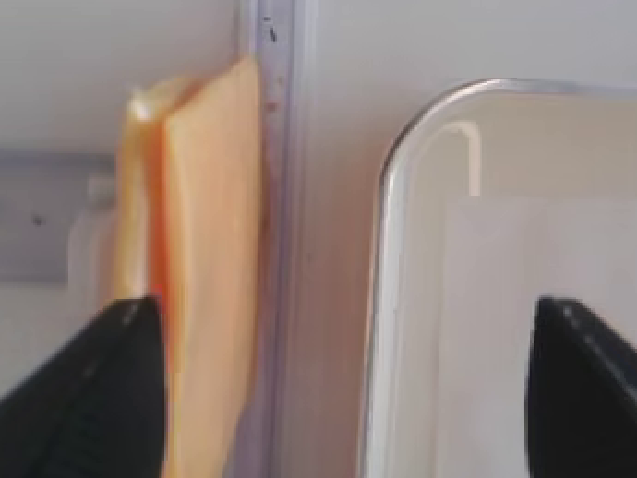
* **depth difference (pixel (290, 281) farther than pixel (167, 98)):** 10 cm
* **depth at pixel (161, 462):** 12 cm
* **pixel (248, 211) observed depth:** 21 cm
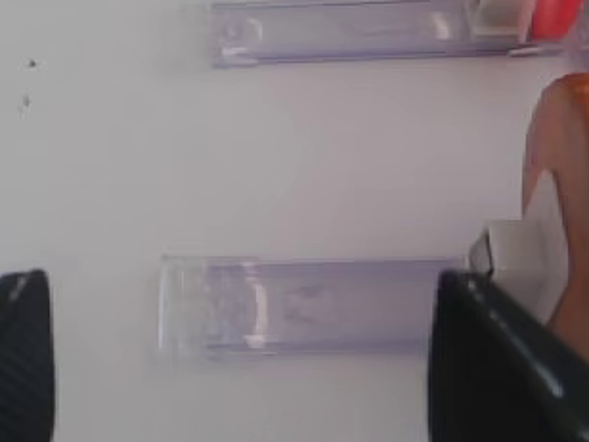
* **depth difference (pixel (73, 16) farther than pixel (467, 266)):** 6 cm
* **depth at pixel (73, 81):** 39 cm
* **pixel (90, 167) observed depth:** 37 cm
